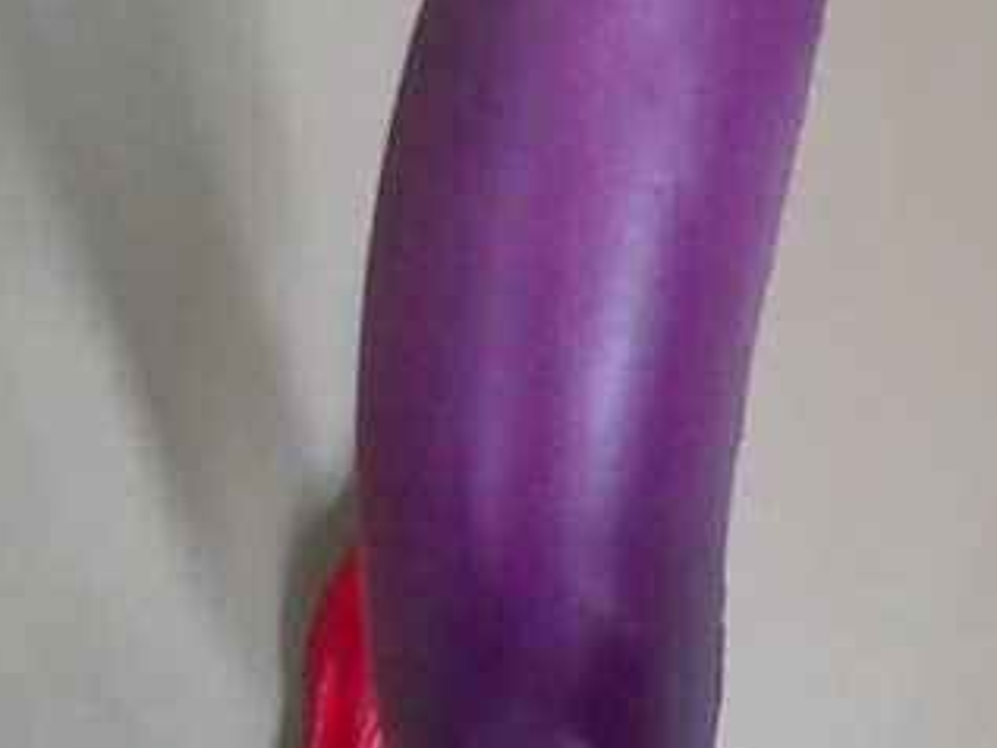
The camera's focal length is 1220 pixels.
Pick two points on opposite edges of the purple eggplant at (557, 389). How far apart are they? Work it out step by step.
Real size ≈ 4.0 cm
Endpoints: (362, 365), (739, 413)
Size in the image = √((739 − 362)² + (413 − 365)²) = 380 px
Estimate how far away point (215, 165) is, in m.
0.293
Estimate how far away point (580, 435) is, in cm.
12.1
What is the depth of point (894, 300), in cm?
36.9
